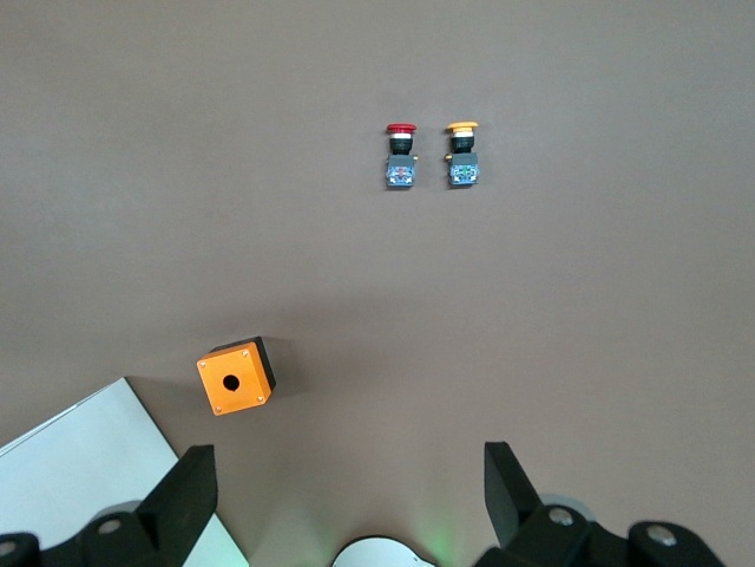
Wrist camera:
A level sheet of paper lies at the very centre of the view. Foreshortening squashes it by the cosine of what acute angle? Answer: 9°.
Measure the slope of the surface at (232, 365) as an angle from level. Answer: 2°.
